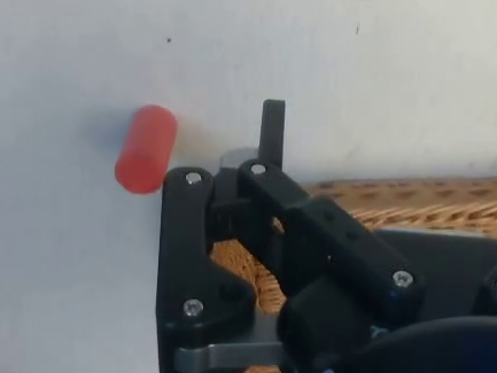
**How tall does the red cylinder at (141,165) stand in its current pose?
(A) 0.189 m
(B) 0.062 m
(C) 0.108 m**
(B)

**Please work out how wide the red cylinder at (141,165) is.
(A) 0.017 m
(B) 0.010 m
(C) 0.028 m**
(C)

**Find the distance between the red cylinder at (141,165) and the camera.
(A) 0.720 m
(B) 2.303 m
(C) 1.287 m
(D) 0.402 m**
(D)

